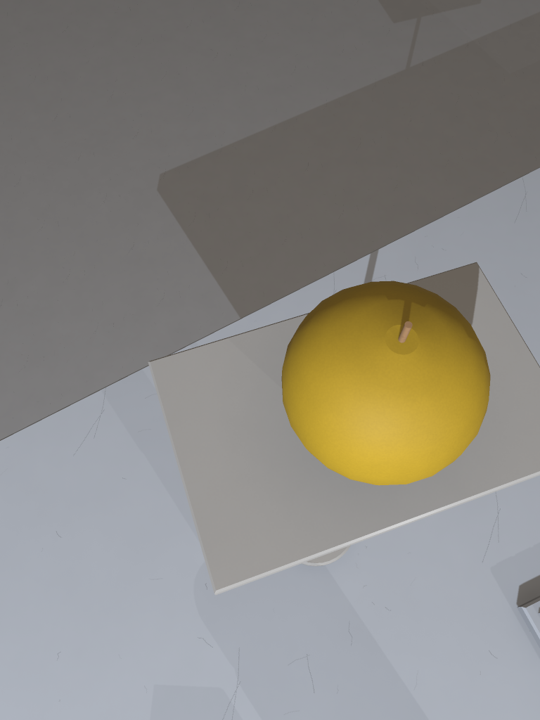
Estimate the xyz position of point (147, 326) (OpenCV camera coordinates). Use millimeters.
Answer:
(-303, -83, 1440)

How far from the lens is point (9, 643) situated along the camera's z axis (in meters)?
0.49

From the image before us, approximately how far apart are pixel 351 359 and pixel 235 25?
81.23 inches

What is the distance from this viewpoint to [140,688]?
474 mm

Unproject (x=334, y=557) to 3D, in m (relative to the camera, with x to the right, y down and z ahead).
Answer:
(0.056, 0.173, 0.511)

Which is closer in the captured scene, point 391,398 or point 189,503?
point 391,398

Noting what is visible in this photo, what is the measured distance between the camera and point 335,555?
51.2 centimetres

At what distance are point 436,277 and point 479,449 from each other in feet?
0.29

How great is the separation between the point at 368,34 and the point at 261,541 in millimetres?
2058

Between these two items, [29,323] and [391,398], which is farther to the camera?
[29,323]

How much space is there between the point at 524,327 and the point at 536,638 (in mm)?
303

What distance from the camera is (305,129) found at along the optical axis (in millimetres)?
1729

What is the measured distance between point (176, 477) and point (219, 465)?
0.31 meters

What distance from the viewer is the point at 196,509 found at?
0.24m

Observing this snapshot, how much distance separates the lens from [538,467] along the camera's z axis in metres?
0.25

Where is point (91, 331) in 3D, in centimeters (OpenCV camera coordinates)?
(-44.0, -7.0, 143.3)

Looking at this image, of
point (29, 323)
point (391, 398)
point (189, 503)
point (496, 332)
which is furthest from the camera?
point (29, 323)

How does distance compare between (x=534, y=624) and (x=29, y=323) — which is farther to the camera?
(x=29, y=323)

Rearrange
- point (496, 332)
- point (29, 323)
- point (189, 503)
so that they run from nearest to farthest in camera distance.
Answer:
point (189, 503) → point (496, 332) → point (29, 323)

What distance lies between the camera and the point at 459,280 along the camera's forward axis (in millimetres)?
292

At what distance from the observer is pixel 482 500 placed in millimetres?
541

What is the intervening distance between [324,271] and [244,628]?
3.702 ft

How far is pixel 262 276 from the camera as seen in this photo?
1.50m
